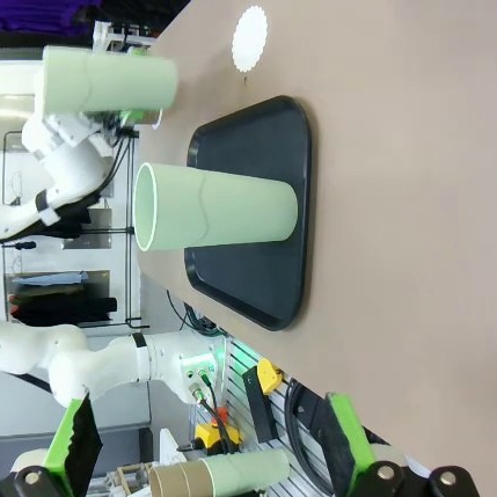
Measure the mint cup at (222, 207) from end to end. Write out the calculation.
True size ~ 17.4 cm
Endpoints: (132, 207), (297, 207)
Size in the image = 297 - 132 = 165 px
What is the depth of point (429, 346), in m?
0.28
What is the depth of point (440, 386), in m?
0.27
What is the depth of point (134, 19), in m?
2.07
